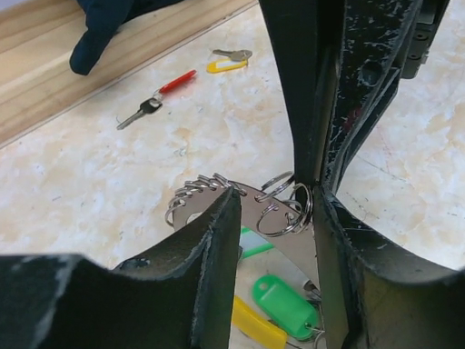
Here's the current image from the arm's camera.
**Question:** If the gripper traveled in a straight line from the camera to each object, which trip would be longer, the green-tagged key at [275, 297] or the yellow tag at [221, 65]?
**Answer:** the yellow tag

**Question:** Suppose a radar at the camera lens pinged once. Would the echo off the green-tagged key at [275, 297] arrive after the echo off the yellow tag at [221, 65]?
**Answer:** no

